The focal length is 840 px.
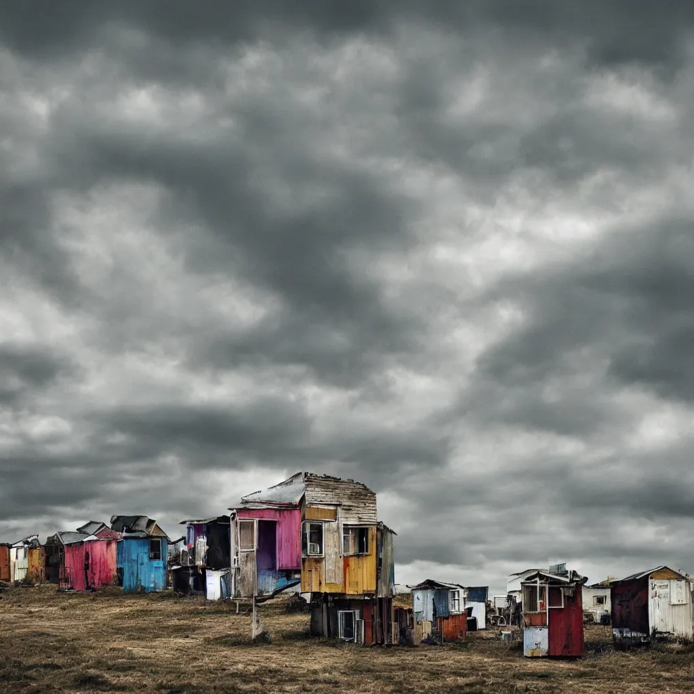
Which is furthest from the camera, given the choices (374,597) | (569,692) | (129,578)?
(129,578)

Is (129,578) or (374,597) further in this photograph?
(129,578)

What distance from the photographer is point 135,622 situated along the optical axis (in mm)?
54969

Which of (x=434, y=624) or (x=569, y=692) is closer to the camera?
(x=569, y=692)

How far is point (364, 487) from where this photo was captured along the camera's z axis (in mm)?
53062

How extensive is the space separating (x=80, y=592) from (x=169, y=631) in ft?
92.8

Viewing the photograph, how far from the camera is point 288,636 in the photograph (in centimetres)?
5016

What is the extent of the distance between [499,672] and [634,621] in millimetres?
17291

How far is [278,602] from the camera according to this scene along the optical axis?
232 ft

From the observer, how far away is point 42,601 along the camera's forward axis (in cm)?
7025

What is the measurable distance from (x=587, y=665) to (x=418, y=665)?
27.2 feet

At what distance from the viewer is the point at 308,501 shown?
49625mm

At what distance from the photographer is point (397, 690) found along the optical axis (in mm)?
33344

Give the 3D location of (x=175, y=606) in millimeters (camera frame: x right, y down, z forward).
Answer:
(-13196, 19990, 64438)

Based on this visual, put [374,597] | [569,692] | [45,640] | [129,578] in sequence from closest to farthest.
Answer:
[569,692] < [45,640] < [374,597] < [129,578]

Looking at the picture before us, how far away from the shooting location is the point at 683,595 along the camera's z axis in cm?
4872

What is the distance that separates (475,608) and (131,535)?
31.7 metres

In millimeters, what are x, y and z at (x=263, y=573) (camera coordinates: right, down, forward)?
(-4889, 13203, 48812)

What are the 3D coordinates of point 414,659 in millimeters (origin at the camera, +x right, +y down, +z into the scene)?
(3483, 16153, 43156)

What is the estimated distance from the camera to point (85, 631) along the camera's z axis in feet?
163

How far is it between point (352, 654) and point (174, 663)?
34.4ft

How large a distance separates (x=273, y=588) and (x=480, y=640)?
1521cm
